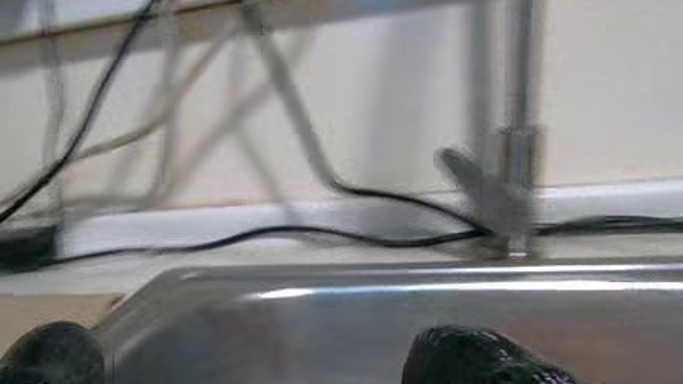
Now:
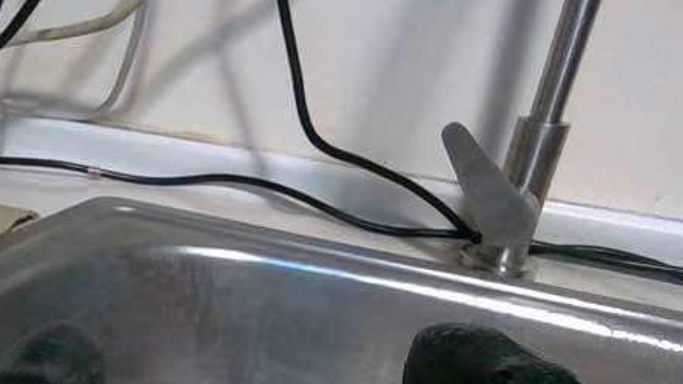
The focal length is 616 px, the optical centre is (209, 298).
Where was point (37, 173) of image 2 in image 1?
[106, 262]
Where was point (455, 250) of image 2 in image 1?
[473, 247]
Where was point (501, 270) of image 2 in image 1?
[514, 255]
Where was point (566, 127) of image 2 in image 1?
[541, 129]
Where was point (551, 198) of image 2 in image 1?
[544, 186]
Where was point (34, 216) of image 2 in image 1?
[122, 297]
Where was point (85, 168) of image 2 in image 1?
[144, 249]
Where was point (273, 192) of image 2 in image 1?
[307, 233]
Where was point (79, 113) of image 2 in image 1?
[129, 205]
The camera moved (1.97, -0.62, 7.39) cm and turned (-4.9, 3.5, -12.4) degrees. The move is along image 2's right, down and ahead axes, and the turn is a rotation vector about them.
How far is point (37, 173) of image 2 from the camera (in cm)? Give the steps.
Same point in image 1: (106, 262)
Lens distortion: small
Without the rotation = (106, 262) rotated by (4.9, -3.5, 12.4) degrees = (82, 182)
Disparity in x = 82 - 37 = 45 px
Pixels from centre = 82 - 209 = -127 px
Depth = (focal length · move right - pixels from centre · move ahead) / disparity = (616 · 1.97 - (-127) · 7.39) / 45 = (1213.52 - (-938.53)) / 45 = 2152.05 / 45 = 47.8 cm
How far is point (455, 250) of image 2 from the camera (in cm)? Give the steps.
Same point in image 1: (473, 247)
Lens distortion: small
Without the rotation = (473, 247) rotated by (4.9, -3.5, 12.4) degrees = (442, 249)
Disparity in x = 442 - 455 = -13 px
Pixels from centre = 442 - 209 = 233 px
Depth = (focal length · move right - pixels from centre · move ahead) / disparity = (616 · 1.97 - 233 · 7.39) / (-13) = (1213.52 - 1721.87) / (-13) = -508.35 / (-13) = 39.1 cm
